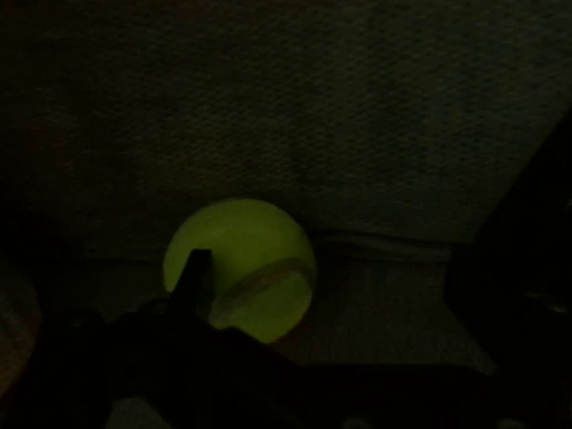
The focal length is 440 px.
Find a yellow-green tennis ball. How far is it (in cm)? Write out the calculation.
Position in the image: (256, 239)
Opposite edges: (186, 220), (305, 312)
Span in pixels = √((305 - 186)² + (312 - 220)²) = 150 px
Physical span ≈ 5.7 cm
Depth = focal length · physical span / span in pixels = 440 · 5.7 / 150 = 16.7 cm
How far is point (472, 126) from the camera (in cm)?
14.7
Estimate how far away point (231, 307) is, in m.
0.158
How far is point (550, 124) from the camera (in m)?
0.142
